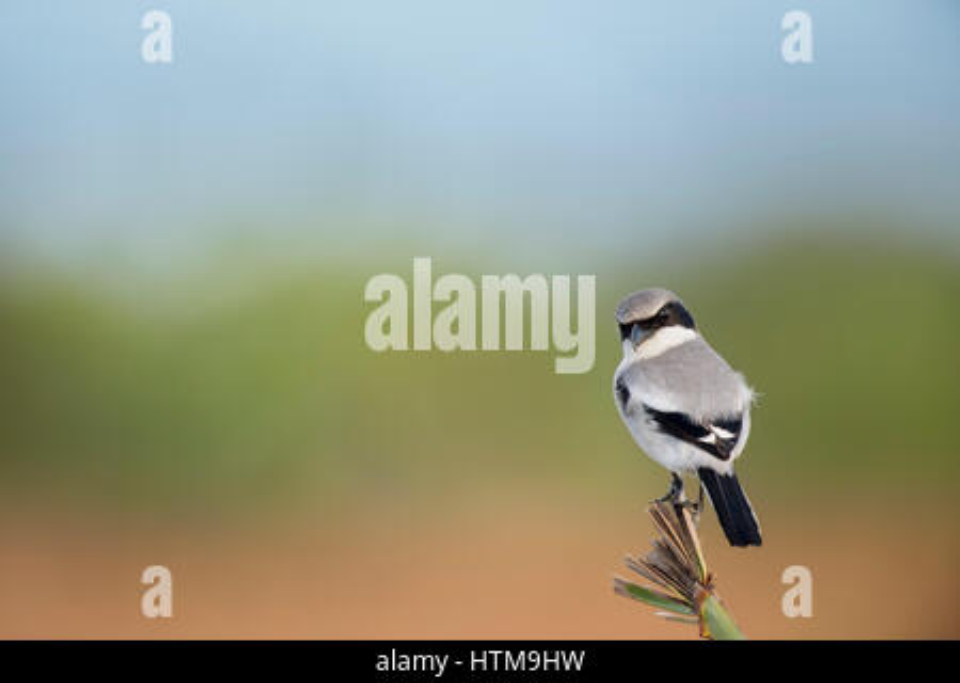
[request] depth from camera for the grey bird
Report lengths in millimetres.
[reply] 913 millimeters
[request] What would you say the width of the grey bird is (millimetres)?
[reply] 81 millimeters
